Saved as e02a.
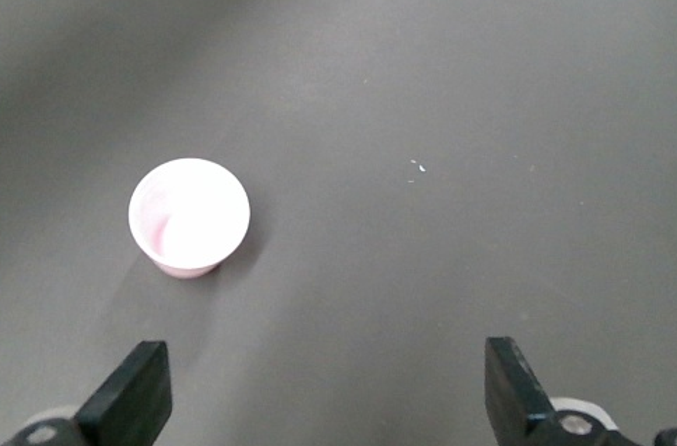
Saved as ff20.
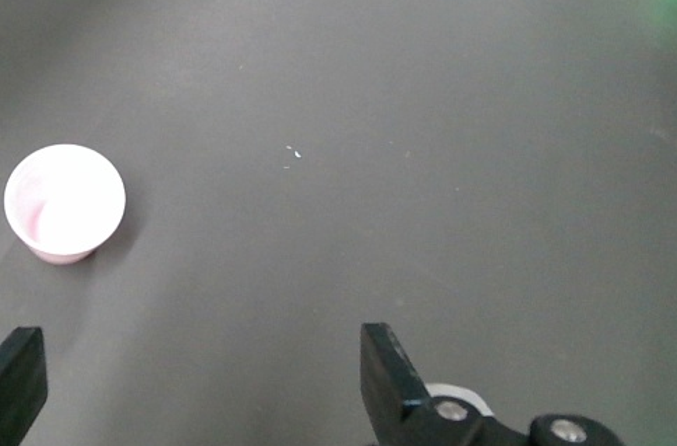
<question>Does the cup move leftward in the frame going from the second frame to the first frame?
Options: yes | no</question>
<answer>no</answer>
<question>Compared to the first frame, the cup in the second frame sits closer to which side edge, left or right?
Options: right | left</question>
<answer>left</answer>
